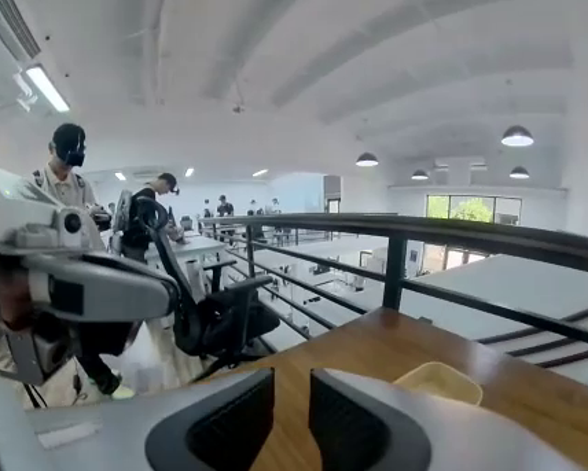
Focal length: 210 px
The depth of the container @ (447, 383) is 24.9 cm.
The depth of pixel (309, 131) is 480.7 cm.
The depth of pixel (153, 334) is 158.9 cm.
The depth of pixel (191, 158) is 392.1 cm.
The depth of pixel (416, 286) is 64.3 cm.
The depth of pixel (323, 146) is 507.5 cm.
